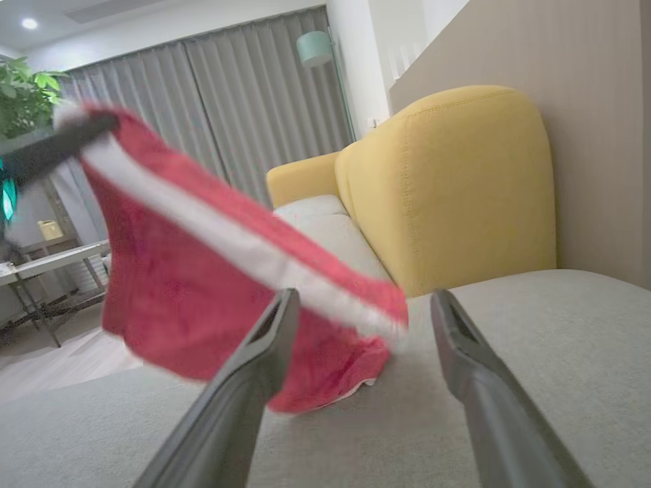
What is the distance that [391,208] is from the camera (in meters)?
0.654

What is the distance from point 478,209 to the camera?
0.588 metres

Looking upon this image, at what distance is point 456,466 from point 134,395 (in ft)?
1.328

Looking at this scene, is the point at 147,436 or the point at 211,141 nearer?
the point at 147,436

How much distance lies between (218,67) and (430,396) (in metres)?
4.015

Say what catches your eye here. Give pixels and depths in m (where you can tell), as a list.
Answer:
- red garment [198,291]
- yellow backrest [461,183]: 0.578 m

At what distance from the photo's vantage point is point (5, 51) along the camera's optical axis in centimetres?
339.2

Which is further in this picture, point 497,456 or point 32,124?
point 32,124

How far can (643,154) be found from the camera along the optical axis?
42.0 centimetres

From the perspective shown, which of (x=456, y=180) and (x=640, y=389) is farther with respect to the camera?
(x=456, y=180)

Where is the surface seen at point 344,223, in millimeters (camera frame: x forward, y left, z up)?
(1410, -80, 85)

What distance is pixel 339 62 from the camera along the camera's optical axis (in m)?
3.386

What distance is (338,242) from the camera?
1074 millimetres

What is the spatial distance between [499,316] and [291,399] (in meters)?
0.263

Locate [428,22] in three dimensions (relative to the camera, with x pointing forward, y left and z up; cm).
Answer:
(170.8, -52.2, 111.8)

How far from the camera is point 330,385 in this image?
30.9cm

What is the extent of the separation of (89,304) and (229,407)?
9.235 ft

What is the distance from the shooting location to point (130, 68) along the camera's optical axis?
361.3 centimetres
